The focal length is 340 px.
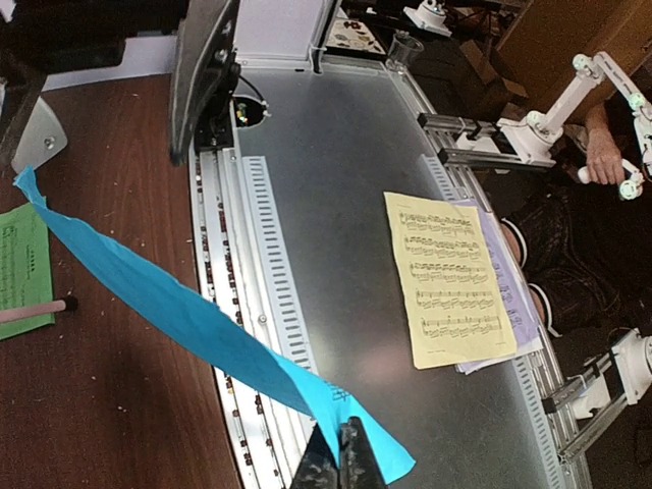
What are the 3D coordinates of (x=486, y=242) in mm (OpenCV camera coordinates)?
(291, -23, 615)

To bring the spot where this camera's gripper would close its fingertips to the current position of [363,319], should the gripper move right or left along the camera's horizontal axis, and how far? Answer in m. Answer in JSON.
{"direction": "right", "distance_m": 0.039}

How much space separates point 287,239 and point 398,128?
0.39 metres

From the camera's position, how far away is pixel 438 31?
3.466 ft

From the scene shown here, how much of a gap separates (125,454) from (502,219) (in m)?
0.82

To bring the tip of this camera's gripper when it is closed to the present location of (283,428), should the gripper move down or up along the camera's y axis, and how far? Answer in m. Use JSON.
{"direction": "down", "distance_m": 0.160}

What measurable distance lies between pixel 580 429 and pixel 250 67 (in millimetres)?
1027

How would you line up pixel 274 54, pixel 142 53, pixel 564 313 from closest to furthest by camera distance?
pixel 142 53 → pixel 564 313 → pixel 274 54

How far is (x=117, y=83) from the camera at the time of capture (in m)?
0.55

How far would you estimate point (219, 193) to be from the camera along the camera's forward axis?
0.51m

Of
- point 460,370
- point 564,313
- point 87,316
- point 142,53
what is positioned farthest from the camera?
point 564,313

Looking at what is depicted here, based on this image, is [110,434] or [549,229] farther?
[549,229]

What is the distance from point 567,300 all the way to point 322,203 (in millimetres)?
578

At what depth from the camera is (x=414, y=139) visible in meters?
0.71

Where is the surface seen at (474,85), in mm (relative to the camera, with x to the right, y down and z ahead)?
(1039, -1268, 2207)

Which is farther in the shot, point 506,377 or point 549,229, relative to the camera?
point 549,229

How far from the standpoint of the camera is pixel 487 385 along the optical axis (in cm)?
48.3

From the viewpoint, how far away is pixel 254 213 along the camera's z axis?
1.663ft

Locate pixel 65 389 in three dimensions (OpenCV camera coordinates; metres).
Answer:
(-0.335, 0.167, 0.313)

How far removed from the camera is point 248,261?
1.542 feet

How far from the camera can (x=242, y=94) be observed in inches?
24.45

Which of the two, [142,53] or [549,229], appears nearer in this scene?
[142,53]

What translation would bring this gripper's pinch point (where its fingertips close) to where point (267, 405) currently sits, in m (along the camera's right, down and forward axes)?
(-0.084, 0.132, 0.295)

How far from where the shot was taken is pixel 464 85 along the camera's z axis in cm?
231.1

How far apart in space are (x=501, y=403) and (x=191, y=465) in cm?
46.3

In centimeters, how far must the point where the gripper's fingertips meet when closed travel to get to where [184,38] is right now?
14.8

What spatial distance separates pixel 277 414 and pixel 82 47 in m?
0.41
